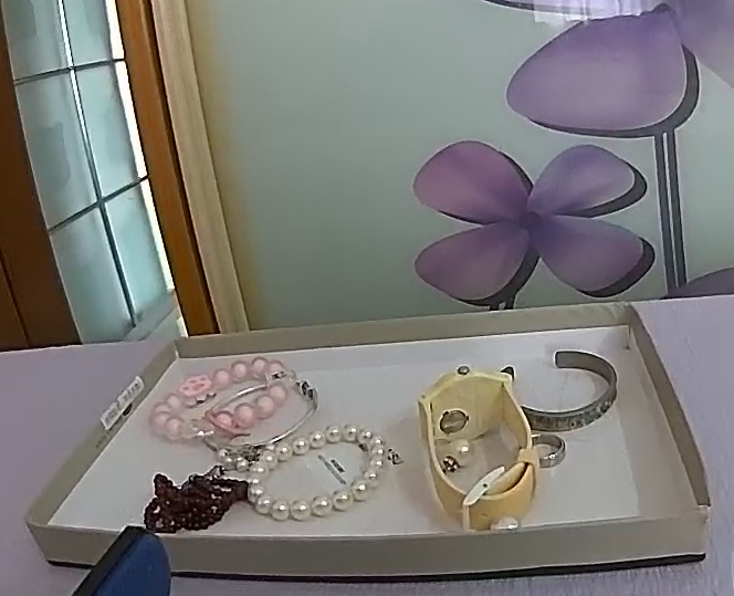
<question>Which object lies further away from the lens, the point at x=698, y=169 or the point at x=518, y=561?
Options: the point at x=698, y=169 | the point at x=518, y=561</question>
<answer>the point at x=698, y=169</answer>
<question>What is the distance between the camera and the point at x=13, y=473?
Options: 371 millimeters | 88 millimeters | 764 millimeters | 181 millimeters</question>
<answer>371 millimeters</answer>
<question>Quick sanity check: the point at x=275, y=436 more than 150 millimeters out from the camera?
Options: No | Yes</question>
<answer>Yes</answer>
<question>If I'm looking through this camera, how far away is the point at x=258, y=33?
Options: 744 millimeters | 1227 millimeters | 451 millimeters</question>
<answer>744 millimeters</answer>
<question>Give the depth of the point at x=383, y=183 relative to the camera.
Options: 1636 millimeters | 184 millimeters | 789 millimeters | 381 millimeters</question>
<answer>789 millimeters</answer>
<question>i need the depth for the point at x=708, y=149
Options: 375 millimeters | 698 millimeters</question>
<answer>698 millimeters</answer>
